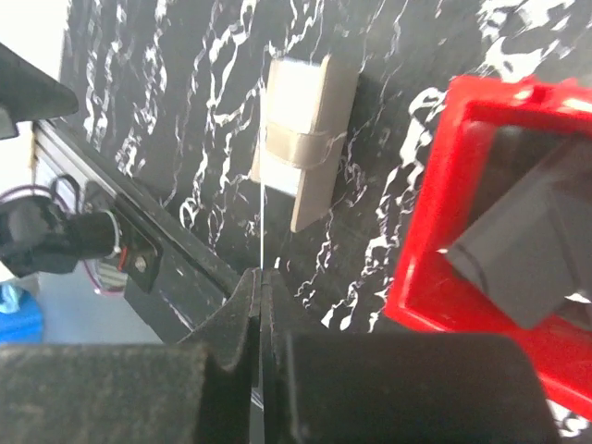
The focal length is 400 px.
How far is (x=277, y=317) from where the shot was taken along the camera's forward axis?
9.4 centimetres

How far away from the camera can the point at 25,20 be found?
22.82 inches

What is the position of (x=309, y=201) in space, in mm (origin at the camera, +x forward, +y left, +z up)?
(262, -8, 13)

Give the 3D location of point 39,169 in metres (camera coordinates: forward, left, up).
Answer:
(0.696, 0.468, 0.095)

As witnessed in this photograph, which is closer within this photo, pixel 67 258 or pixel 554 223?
pixel 554 223

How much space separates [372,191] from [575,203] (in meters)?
0.124

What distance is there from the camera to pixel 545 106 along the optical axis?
0.160m

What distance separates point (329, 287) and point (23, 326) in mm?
699

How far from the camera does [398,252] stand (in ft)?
0.945

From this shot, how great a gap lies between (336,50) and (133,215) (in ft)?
1.099

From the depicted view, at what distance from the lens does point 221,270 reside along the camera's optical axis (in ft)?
1.341

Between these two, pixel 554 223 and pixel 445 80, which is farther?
pixel 445 80

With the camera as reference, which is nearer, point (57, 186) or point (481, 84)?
point (481, 84)

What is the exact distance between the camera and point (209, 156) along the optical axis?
1.317 ft

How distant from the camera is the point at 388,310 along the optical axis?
20.8 centimetres

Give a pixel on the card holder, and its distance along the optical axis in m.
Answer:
[305,139], 0.226 m

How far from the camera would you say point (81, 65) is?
0.553 metres

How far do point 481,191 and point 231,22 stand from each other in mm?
263
